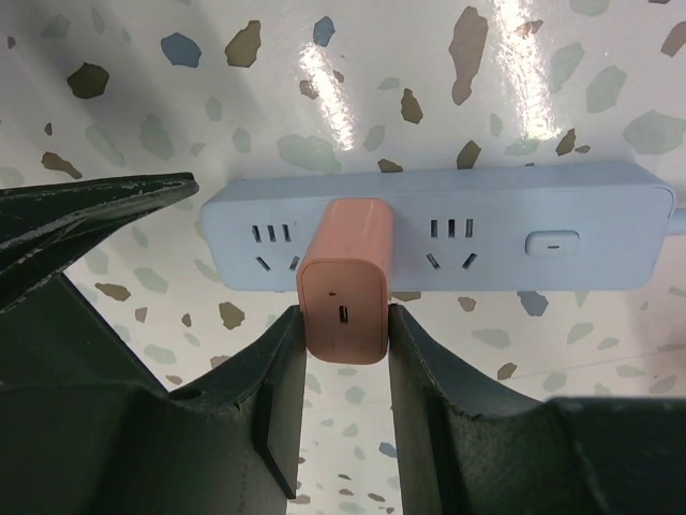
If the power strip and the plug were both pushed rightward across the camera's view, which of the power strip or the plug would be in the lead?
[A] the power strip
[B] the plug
[A] the power strip
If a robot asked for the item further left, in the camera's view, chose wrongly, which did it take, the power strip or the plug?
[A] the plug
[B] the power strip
[B] the power strip
